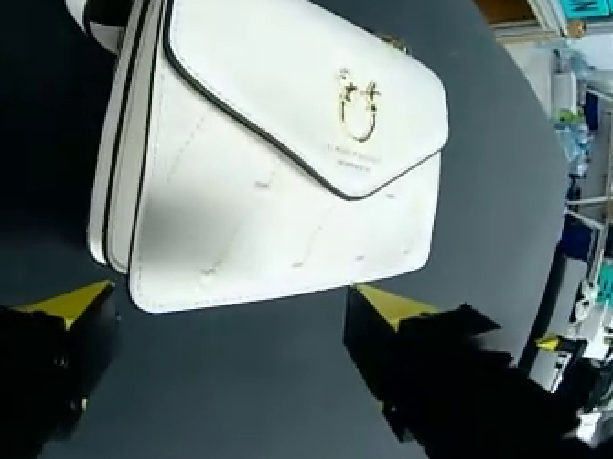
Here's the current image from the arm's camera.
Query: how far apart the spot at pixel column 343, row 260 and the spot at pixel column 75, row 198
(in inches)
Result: 5.1in
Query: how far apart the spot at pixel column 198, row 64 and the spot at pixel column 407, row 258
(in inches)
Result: 6.6in
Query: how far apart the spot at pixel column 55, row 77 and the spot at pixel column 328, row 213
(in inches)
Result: 5.5in
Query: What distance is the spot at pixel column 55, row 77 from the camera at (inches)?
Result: 5.4in
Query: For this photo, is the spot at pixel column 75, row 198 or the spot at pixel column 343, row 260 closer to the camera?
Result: the spot at pixel column 75, row 198
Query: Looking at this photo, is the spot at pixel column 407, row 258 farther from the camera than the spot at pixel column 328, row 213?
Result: yes
